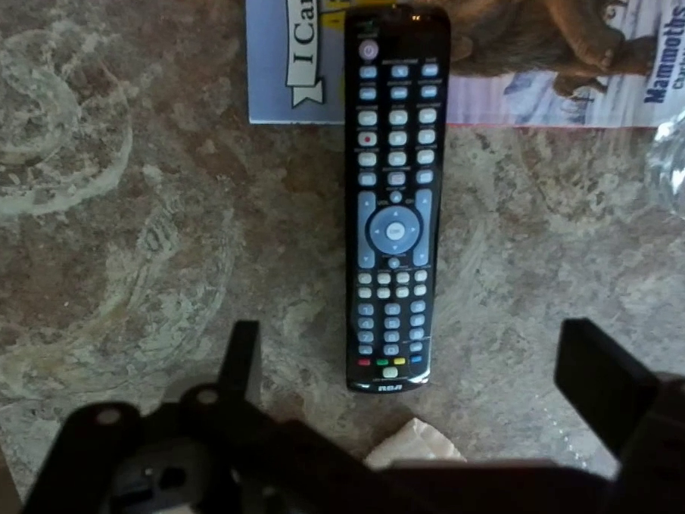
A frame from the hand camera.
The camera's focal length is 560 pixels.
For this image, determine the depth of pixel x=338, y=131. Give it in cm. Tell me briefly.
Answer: In this image, the depth of pixel x=338, y=131 is roughly 28.4 cm.
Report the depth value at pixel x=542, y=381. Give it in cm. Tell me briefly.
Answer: Looking through the camera, pixel x=542, y=381 is about 35.4 cm away.
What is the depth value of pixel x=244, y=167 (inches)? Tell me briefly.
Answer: Measured from the camera, pixel x=244, y=167 is 11.3 in away.
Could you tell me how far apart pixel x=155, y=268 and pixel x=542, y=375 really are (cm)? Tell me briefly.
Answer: Pixel x=542, y=375 lies at a distance from pixel x=155, y=268 of about 24.2 cm.
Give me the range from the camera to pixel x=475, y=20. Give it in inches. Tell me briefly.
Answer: The depth of pixel x=475, y=20 is 10.6 in.
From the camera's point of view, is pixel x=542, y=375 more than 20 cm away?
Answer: Yes
